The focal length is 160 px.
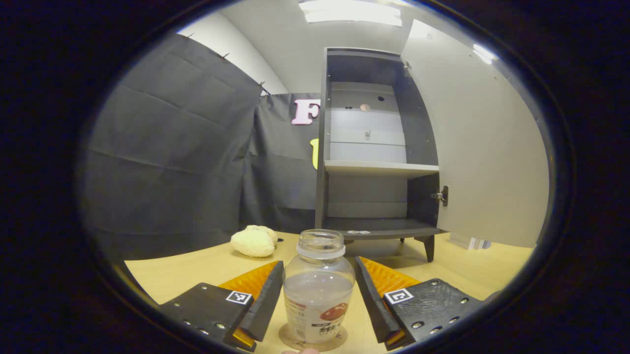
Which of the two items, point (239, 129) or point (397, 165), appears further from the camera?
point (239, 129)

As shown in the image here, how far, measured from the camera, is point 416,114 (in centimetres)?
46.9

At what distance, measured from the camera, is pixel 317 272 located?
0.103 m

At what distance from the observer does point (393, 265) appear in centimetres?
34.5

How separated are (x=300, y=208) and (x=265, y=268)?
0.857 metres

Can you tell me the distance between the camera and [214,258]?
1.180ft

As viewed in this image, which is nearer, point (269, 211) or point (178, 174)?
point (178, 174)

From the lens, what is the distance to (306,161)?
1045 millimetres

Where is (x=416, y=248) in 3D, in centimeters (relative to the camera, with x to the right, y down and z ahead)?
(38.2, 29.3, 44.9)

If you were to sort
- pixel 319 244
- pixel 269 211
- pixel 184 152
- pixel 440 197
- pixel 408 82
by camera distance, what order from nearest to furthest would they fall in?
pixel 319 244 → pixel 440 197 → pixel 408 82 → pixel 184 152 → pixel 269 211

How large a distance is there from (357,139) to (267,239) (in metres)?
0.589

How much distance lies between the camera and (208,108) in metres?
0.769

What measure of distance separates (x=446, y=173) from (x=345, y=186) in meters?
0.392

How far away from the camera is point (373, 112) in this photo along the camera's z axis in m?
0.674

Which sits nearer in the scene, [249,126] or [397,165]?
[397,165]

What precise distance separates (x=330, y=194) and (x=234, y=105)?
3.362 ft

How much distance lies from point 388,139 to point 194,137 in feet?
3.492

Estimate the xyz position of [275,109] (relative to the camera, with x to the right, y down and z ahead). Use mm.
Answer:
(-327, -667, 1183)

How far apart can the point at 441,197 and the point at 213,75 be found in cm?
144.0

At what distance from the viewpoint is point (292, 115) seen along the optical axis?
3.903 feet

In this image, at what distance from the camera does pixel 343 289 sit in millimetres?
95

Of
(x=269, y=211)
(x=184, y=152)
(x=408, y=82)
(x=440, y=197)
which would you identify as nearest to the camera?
(x=440, y=197)

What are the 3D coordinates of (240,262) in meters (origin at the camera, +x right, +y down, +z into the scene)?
(-0.224, 0.287, 0.376)
